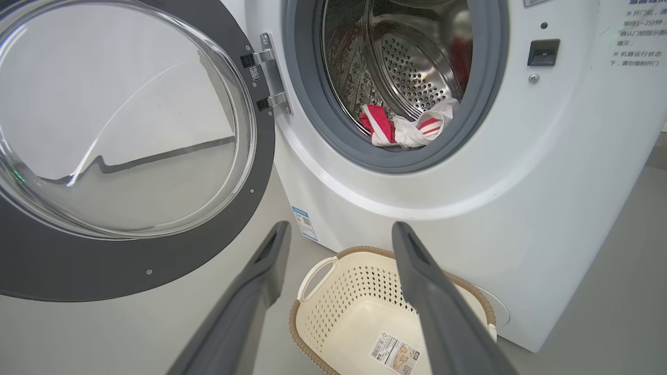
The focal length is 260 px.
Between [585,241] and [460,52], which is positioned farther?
[460,52]

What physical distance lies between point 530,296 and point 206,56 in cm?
58.6

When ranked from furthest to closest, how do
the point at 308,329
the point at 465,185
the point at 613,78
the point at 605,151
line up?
the point at 308,329
the point at 465,185
the point at 605,151
the point at 613,78

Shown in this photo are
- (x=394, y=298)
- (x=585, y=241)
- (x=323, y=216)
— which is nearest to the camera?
(x=585, y=241)

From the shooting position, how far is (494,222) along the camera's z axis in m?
0.324

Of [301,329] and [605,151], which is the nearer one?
[605,151]

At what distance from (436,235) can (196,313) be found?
1.949ft

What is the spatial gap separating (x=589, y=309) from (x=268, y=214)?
853 mm

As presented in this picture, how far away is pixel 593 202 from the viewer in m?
0.240

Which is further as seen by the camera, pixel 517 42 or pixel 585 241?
pixel 585 241

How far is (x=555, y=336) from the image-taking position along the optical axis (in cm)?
42.0

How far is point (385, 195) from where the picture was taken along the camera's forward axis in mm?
455

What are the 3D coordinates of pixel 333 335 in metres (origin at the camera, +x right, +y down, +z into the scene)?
(0.006, 0.292, 0.498)

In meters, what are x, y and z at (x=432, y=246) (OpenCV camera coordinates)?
(0.167, 0.099, 0.418)

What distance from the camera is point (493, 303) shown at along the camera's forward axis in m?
0.397

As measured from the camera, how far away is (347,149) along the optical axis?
0.467 meters

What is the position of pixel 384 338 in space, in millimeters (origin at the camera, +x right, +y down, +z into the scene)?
(101, 286, 476)

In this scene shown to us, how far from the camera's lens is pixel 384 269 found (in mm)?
500

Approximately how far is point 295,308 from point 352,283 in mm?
153

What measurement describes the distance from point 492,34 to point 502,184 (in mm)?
162

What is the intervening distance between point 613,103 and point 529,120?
66 millimetres

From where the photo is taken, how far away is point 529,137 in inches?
10.28

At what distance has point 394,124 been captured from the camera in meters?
0.448
